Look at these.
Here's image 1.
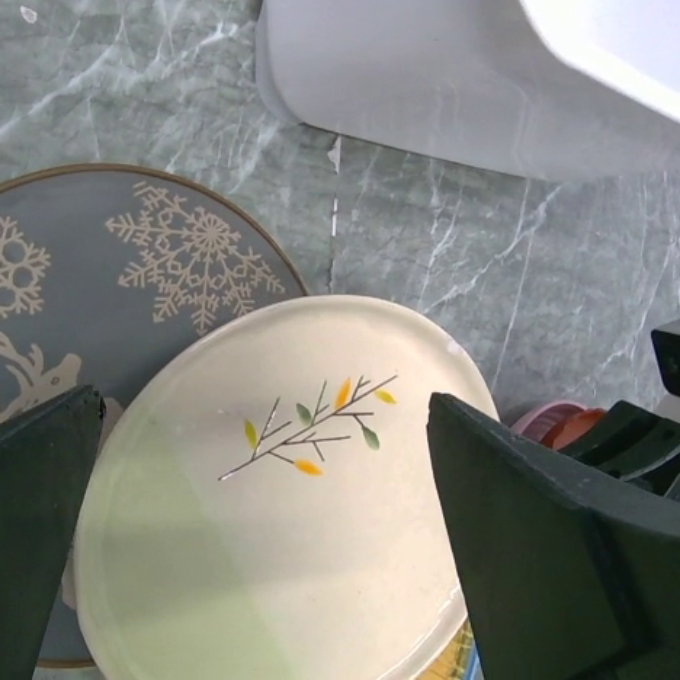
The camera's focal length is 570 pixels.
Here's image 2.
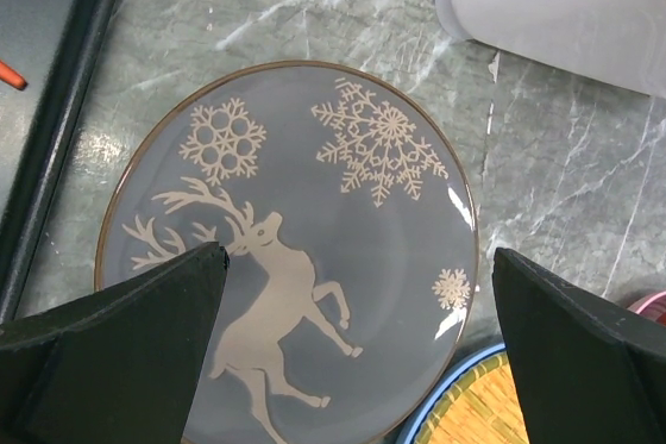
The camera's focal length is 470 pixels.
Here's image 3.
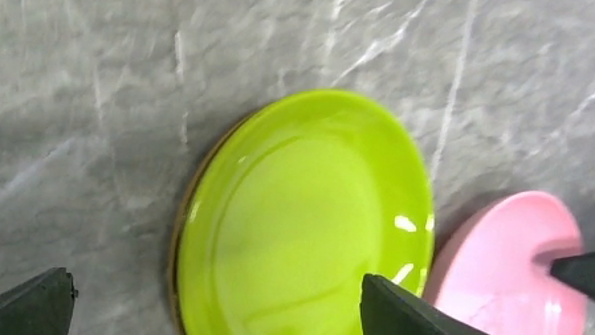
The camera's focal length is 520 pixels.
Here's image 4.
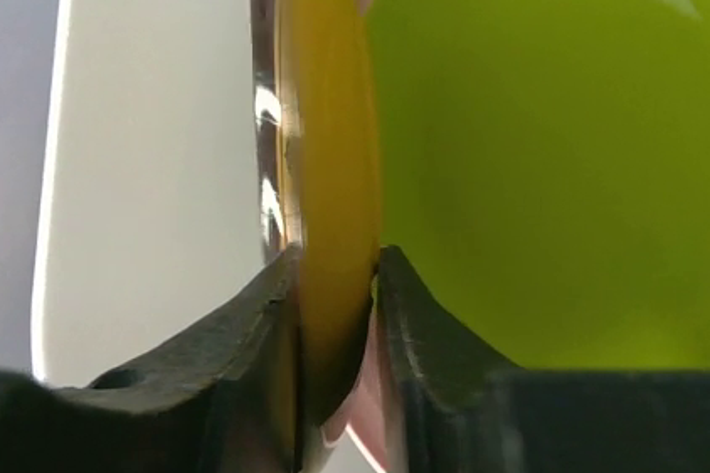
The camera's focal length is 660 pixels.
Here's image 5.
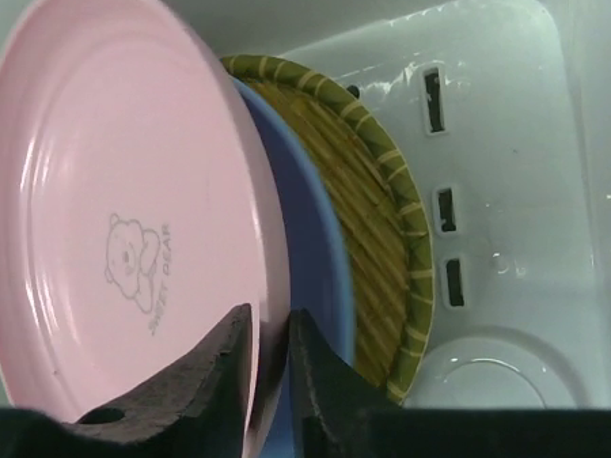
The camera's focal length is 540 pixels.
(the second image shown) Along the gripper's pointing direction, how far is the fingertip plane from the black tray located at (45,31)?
About 10cm.

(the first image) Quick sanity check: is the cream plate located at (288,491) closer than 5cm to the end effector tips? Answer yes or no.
no

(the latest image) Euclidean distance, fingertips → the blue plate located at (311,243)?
3cm in a straight line.

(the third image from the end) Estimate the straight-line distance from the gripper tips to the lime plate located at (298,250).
11cm from the fingertips.

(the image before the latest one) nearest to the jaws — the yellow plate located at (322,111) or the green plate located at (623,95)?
The yellow plate is the nearer one.

